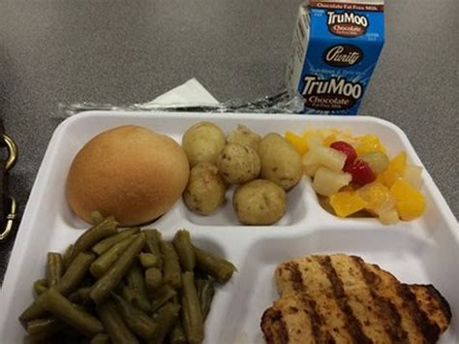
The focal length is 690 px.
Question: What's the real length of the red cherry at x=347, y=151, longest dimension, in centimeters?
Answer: Roughly 2.1 centimeters.

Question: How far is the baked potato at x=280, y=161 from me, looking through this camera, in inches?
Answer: Somewhere near 19.7 inches.

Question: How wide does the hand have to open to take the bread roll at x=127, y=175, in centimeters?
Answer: Around 8.4 centimeters across.

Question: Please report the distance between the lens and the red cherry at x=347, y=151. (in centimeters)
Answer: Depth: 49.8 centimeters.

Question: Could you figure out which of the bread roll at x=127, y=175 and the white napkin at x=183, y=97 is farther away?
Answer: The white napkin, it's more distant.

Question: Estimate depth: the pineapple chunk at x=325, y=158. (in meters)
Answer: Depth: 0.496 meters.

